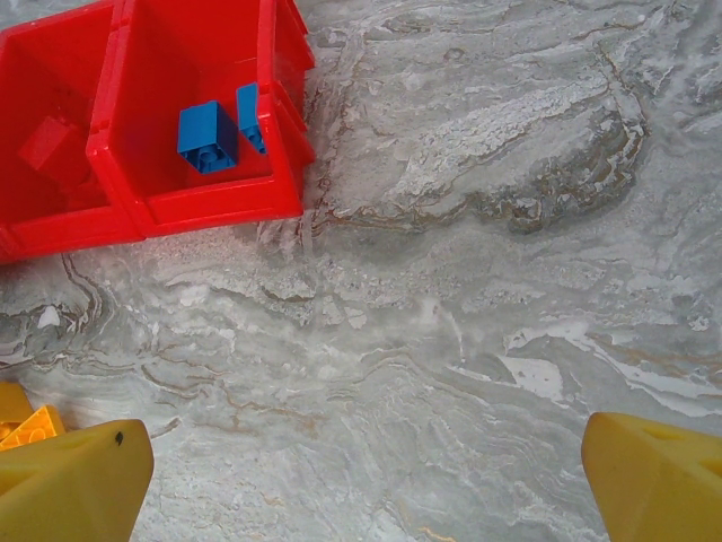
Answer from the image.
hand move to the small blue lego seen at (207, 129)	Left 11.3 centimeters, up 3.0 centimeters and forward 26.3 centimeters.
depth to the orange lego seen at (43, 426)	29.3 centimeters.
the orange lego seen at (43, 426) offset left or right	Left 21.5 centimeters.
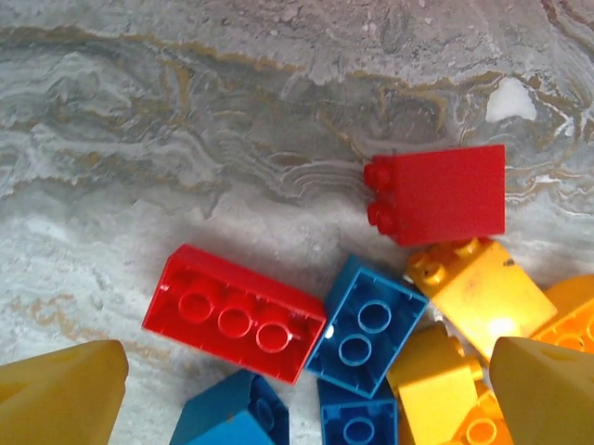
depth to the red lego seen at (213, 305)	13.9 centimeters.
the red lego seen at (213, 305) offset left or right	Left 3.5 centimeters.
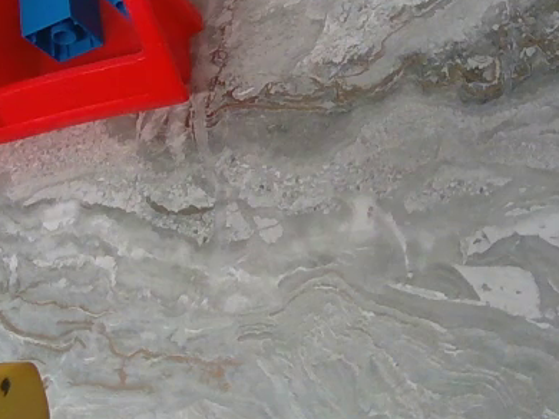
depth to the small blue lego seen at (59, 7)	30.4 centimeters.
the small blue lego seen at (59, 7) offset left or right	Left 14.0 centimeters.
